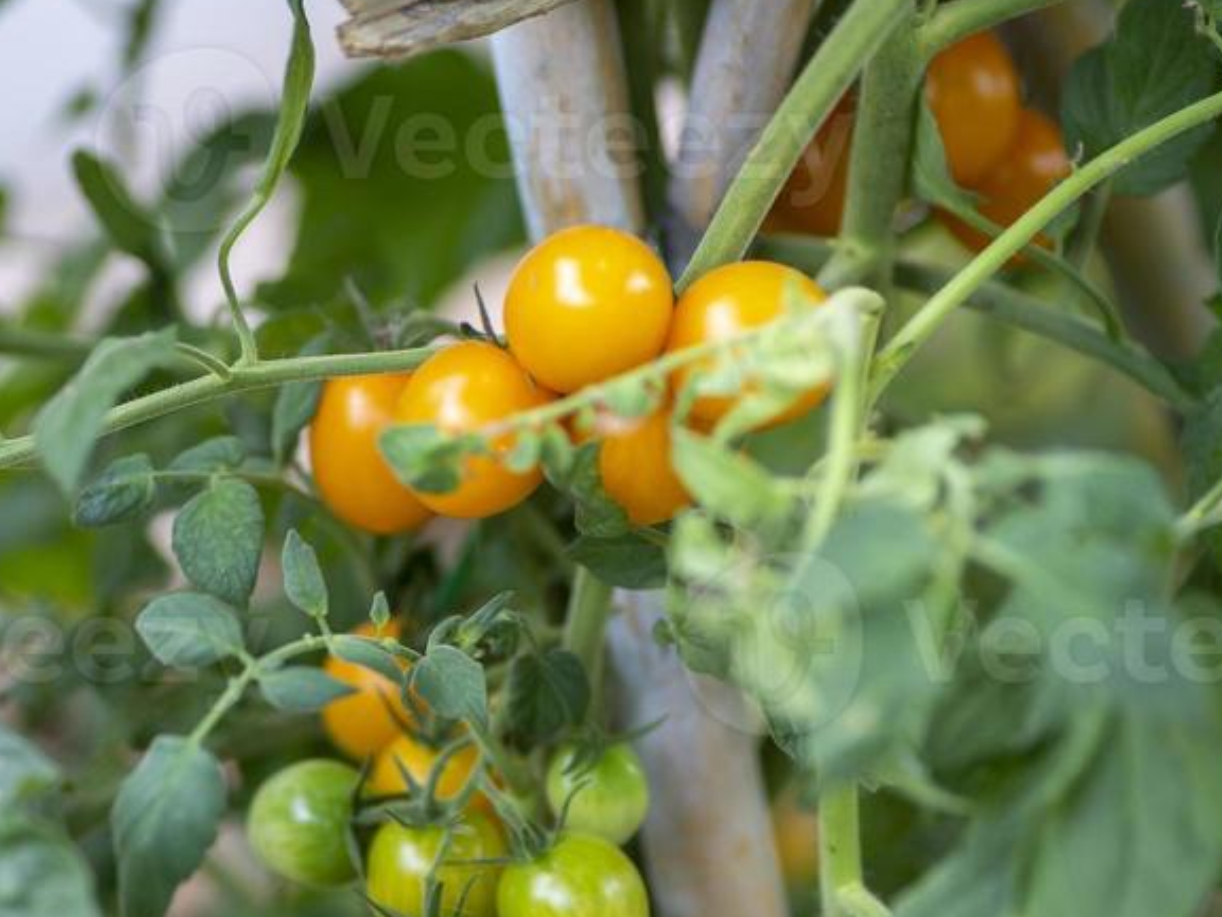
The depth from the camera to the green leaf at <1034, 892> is 364 millimeters.
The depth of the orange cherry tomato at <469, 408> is 453 millimeters.
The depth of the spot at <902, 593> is 355 millimeters.
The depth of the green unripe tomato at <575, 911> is 482 millimeters.
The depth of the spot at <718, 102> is 513 millimeters.
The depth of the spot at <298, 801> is 513 millimeters.
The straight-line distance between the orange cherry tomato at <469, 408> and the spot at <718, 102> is 92 millimeters.
